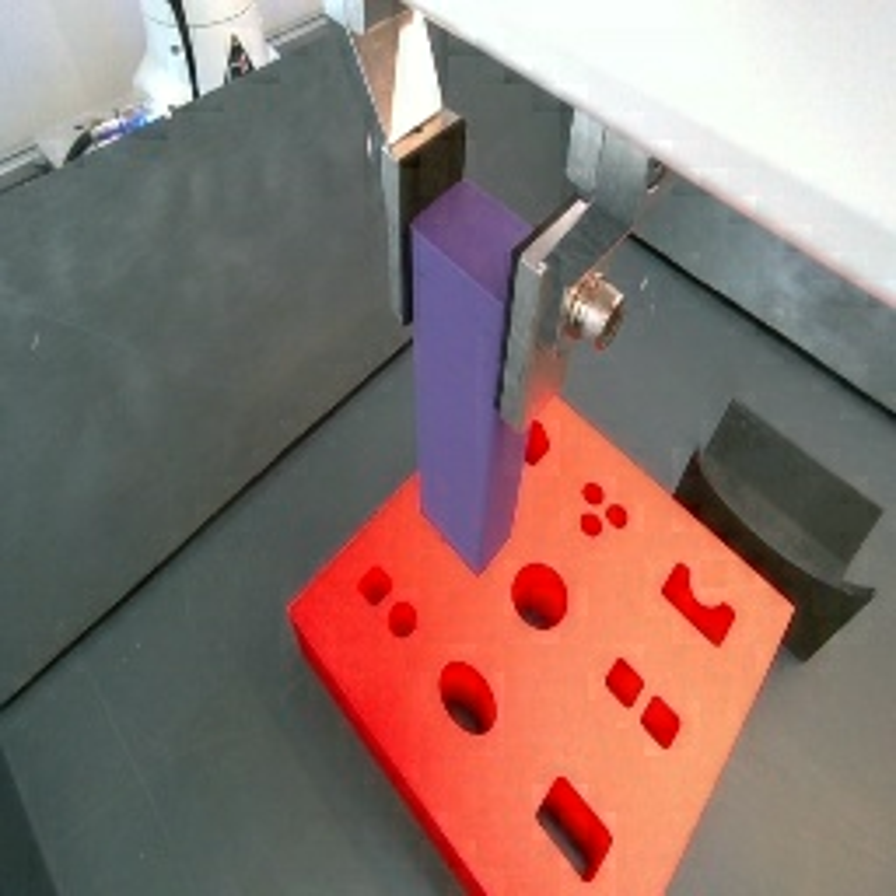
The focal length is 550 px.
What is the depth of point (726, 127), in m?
0.064
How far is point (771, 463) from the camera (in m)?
0.438
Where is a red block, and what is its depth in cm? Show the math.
Pixel: (561, 715)
Edge pixels: (417, 811), (691, 521)
Size in pixels = √((691 − 417)² + (811 − 521)²) = 399 px
Actual size ≈ 22.8 cm
Distance from the camera = focal length × actual size ÷ size in pixels = 550 × 22.8 ÷ 399 = 31.4 cm
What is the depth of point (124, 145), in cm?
36.5
